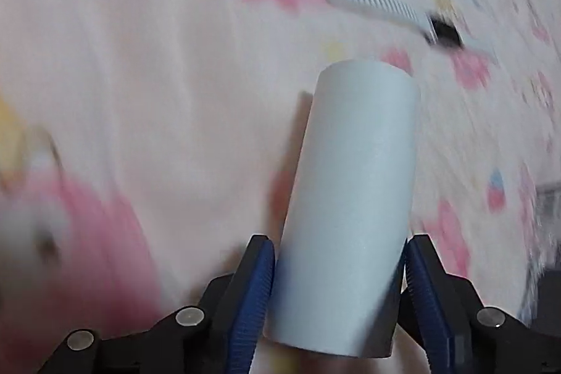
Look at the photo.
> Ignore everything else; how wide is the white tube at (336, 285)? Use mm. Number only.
39
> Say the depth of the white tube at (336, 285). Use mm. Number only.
108
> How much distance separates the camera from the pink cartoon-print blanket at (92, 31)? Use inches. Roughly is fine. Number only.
4
